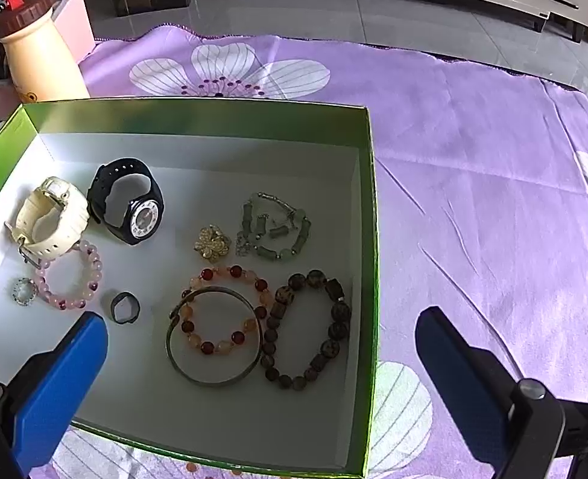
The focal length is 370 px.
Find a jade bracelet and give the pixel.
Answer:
(275,231)

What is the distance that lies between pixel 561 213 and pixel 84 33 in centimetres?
57.4

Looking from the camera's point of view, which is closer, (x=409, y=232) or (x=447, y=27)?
(x=409, y=232)

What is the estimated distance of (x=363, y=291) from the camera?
0.187 meters

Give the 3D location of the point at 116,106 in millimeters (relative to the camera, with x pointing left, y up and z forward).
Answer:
(127, 94, 233)

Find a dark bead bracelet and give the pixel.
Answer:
(333, 334)

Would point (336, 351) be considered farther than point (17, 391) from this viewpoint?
Yes

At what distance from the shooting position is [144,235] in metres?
0.245

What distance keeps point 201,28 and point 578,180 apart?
1423 millimetres

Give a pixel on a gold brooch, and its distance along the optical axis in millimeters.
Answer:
[213, 242], 240 millimeters

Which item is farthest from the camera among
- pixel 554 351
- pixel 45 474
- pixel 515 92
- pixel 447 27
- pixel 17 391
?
pixel 447 27

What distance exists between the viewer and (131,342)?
0.211 m

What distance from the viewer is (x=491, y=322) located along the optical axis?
8.86 inches

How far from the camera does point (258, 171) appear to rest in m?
0.278

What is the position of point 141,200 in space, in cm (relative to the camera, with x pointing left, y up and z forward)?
(10.2, 2.5, 23.2)

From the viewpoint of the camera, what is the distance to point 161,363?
0.206 m

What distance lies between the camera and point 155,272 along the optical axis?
23.8 cm

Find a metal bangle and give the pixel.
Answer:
[209,379]

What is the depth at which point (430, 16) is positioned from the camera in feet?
4.528

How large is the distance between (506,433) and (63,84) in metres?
0.390

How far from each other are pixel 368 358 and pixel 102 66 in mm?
427
